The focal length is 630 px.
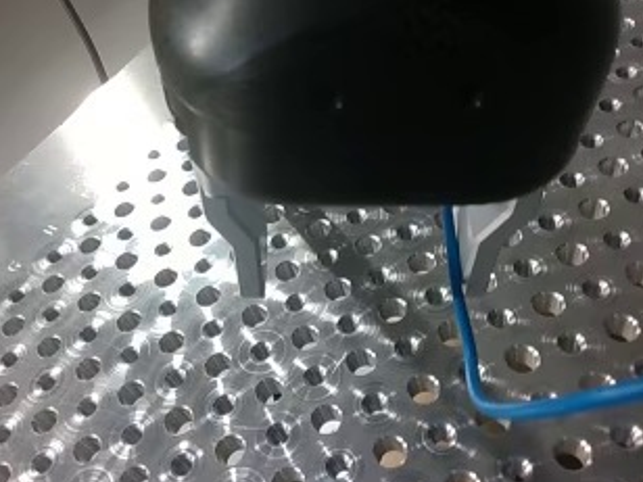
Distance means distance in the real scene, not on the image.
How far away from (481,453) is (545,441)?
0.02 metres

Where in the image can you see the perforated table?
(72,407)

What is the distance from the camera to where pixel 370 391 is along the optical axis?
0.18m

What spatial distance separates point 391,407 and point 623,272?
3.11 inches

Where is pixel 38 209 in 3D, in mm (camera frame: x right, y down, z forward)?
(-118, -13, 264)

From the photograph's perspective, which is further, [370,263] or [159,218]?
[159,218]

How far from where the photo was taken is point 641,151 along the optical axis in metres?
0.21

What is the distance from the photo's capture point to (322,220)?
0.23 meters

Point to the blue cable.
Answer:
[460,305]

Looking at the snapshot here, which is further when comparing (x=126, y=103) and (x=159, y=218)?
(x=126, y=103)

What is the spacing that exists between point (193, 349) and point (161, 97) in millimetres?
144

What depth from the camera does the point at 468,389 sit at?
17.3 centimetres

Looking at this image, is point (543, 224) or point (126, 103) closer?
point (543, 224)

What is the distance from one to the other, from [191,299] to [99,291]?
37 mm

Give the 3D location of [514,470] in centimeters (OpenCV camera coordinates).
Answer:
(4.8, 5.8, 15.8)

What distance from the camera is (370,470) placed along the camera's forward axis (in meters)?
0.17

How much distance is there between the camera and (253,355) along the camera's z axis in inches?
7.71

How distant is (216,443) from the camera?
0.18 metres

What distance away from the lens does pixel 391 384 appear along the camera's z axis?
0.588ft
